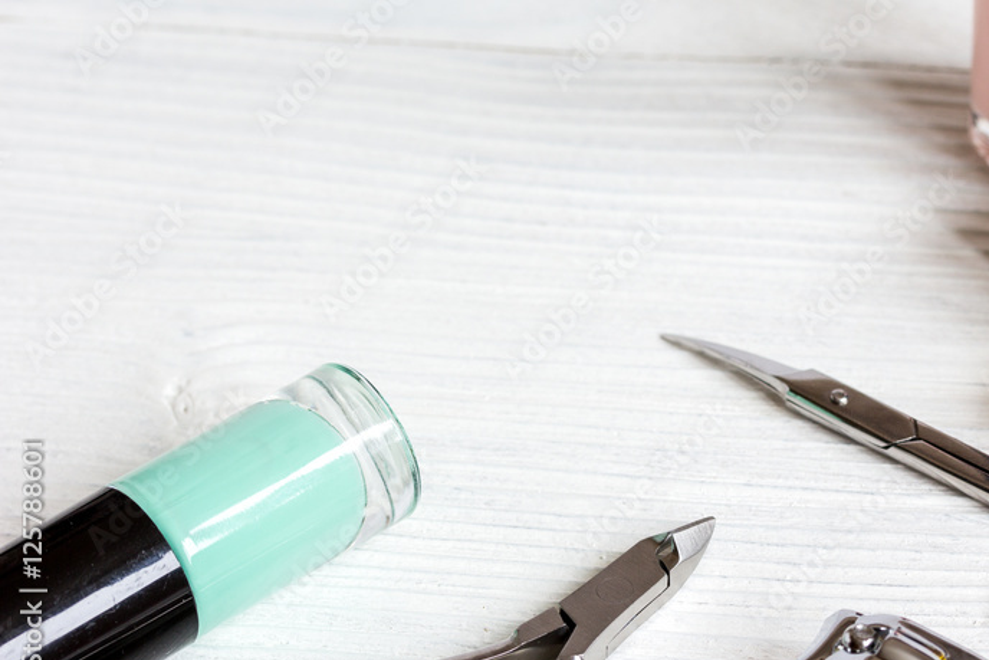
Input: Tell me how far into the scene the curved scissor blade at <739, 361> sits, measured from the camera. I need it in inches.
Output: 12.6 in
